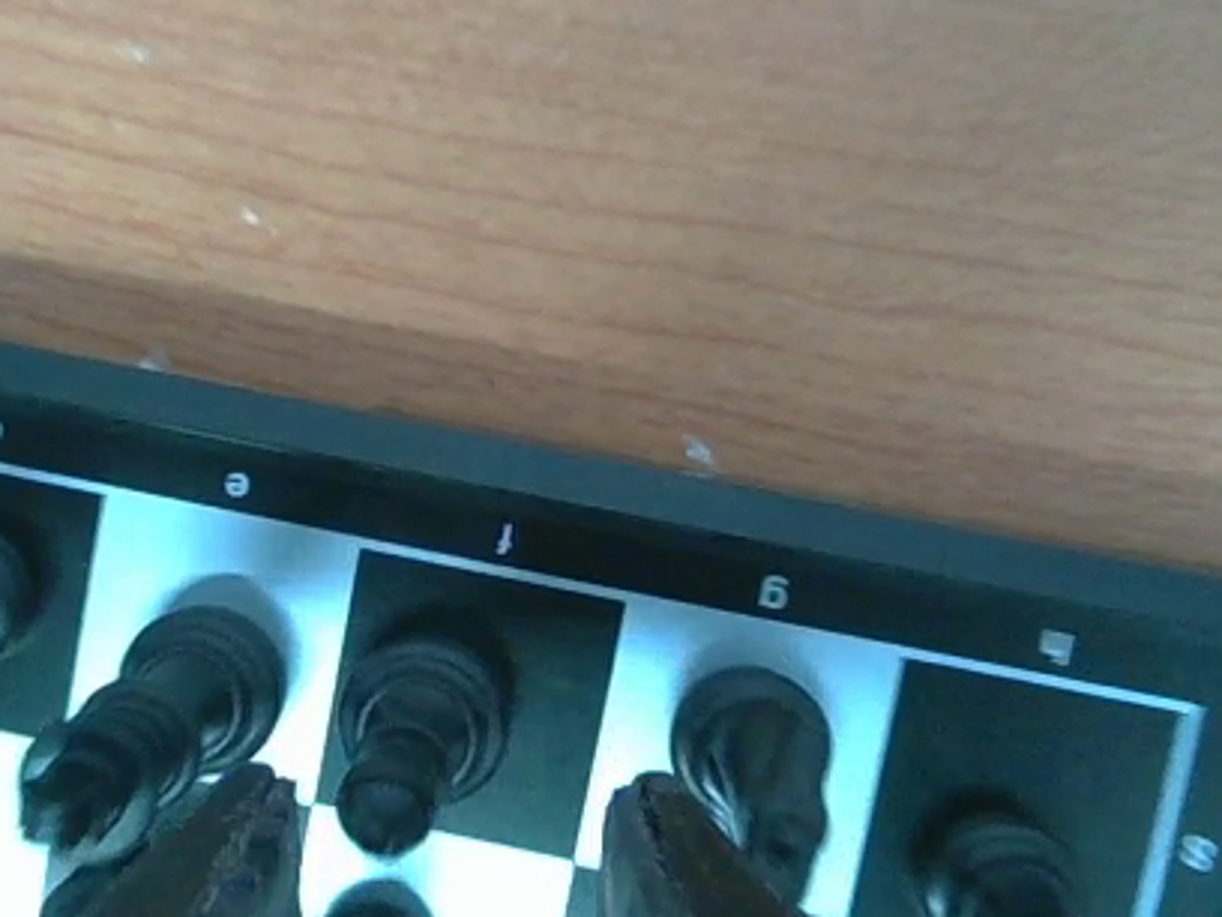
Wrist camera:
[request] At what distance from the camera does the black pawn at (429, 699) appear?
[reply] 0.13 m
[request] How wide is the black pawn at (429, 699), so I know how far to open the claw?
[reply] 0.02 m
